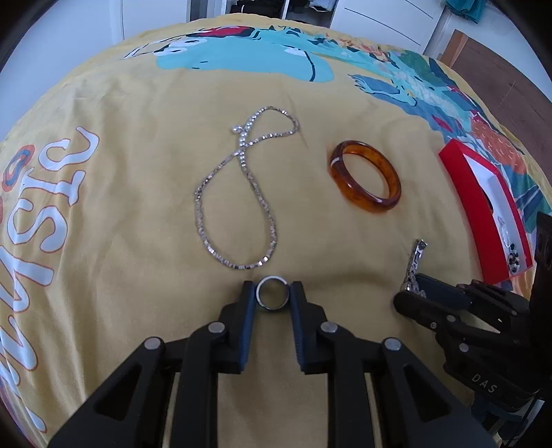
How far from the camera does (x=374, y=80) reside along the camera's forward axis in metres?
0.310

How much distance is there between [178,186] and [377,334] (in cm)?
16.7

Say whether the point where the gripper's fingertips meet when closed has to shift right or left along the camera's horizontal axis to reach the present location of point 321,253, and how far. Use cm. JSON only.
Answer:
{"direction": "right", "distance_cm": 3.1}

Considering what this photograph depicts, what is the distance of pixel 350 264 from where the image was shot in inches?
5.19

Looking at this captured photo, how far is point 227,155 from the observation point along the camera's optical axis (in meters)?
0.154

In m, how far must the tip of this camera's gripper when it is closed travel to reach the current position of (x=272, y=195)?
0.062

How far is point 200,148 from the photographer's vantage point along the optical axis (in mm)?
154

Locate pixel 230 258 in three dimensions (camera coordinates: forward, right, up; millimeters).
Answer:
(121, -25, -15)

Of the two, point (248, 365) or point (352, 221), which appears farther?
point (352, 221)

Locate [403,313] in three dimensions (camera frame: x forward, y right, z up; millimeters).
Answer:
(120, 91, -56)

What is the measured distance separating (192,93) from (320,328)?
248 mm

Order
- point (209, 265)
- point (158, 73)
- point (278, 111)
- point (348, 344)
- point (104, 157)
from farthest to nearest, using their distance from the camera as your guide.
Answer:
point (158, 73) → point (278, 111) → point (104, 157) → point (209, 265) → point (348, 344)

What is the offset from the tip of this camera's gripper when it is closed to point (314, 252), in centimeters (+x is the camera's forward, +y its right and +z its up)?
(0.0, 2.6, 2.2)

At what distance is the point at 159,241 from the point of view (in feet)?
0.385

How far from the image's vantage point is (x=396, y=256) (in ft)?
0.463

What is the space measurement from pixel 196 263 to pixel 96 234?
8.0 cm

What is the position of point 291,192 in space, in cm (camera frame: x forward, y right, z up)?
(14.7, 1.2, 2.8)

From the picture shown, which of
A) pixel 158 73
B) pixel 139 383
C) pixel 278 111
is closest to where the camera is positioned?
pixel 139 383

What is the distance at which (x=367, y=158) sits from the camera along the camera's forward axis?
0.186 metres

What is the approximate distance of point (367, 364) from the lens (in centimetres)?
6.4

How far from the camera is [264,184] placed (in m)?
0.147

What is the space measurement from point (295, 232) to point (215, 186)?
2.49 inches

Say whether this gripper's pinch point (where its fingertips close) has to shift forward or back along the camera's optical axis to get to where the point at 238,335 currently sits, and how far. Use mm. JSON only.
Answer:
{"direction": "back", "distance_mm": 54}

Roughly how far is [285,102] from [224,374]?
24.2 cm

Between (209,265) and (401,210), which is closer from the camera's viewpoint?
(209,265)

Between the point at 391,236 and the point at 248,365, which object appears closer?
the point at 248,365
